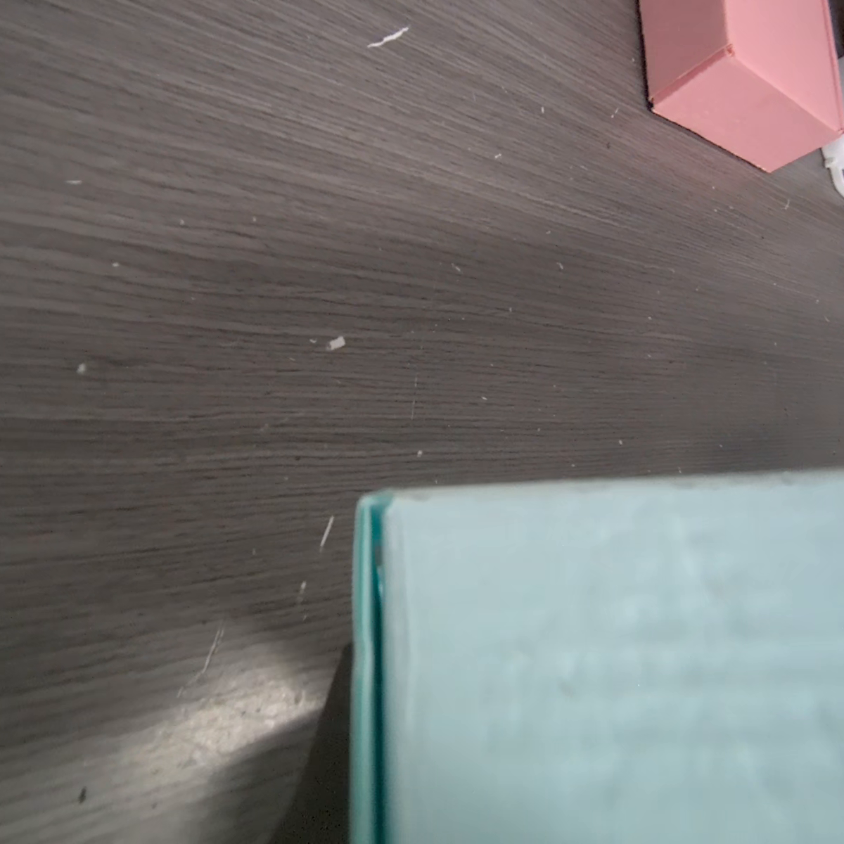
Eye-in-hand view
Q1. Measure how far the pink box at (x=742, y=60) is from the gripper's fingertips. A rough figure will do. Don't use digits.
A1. Three hundred nineteen millimetres.

